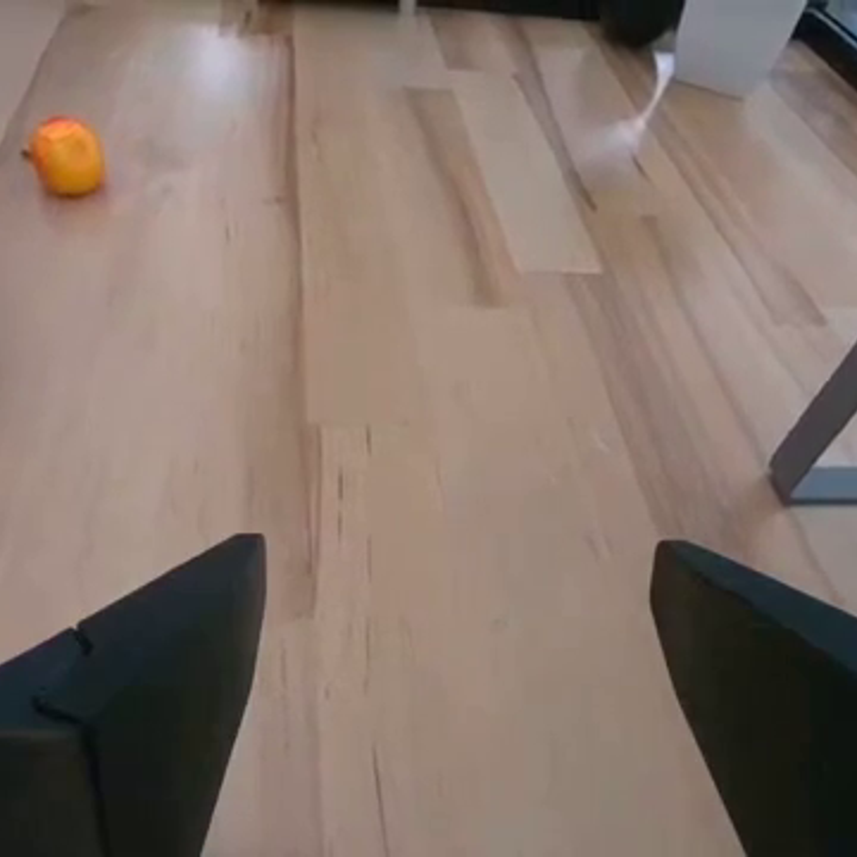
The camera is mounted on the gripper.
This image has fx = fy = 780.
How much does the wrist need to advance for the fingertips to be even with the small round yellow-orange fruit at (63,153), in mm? 248 millimetres
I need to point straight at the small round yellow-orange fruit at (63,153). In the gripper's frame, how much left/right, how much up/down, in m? left: 0.154 metres and up: 0.051 metres
